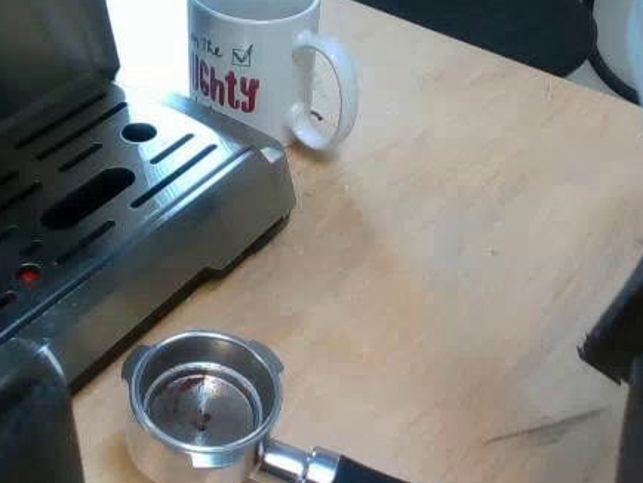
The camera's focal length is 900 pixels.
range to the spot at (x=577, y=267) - 521 mm
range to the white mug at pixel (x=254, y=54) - 525 mm
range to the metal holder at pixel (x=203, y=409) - 369 mm
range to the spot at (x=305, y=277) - 495 mm
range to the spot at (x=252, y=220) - 483 mm
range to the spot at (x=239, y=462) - 339 mm
